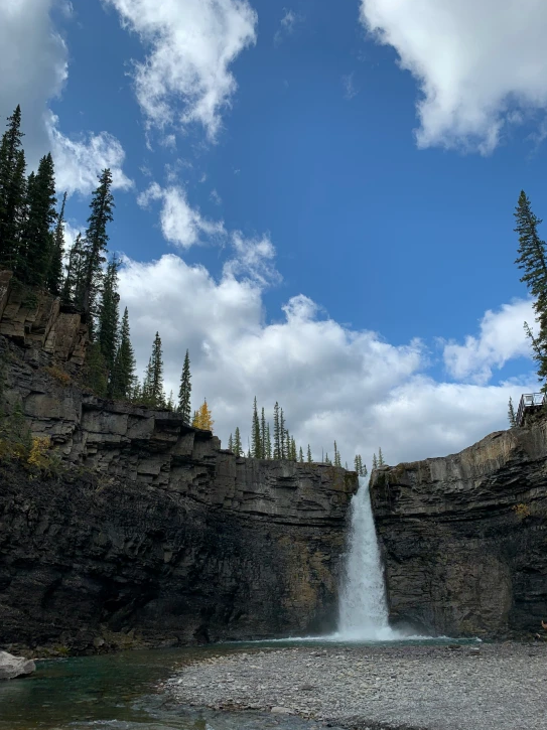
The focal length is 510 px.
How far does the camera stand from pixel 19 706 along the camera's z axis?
45.6 feet

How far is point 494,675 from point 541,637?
691 inches

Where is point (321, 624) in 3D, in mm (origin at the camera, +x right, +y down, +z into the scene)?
(3789, 20419, 40034)

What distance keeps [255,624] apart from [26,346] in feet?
85.2

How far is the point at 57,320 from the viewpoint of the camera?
37396mm

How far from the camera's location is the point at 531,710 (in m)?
12.1

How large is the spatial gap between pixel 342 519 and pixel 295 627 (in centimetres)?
943

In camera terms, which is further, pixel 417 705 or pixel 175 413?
pixel 175 413

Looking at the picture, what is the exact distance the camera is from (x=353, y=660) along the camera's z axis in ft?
72.8

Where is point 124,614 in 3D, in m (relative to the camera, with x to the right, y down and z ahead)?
(-9.29, 15.57, 31.70)

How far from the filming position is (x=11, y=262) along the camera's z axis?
3645cm

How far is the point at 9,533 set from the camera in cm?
2616

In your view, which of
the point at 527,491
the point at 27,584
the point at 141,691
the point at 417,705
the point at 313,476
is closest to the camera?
the point at 417,705

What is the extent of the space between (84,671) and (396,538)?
89.6ft

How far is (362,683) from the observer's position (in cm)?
1651

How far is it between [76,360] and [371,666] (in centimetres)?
2855

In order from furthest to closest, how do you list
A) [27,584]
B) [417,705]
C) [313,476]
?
1. [313,476]
2. [27,584]
3. [417,705]

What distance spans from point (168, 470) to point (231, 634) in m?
12.6

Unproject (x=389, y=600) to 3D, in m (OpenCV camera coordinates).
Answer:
(9.10, 18.55, 40.13)

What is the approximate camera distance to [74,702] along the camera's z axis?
14721mm

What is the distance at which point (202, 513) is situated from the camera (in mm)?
38946

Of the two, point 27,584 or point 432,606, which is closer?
point 27,584

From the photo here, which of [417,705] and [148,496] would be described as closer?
[417,705]
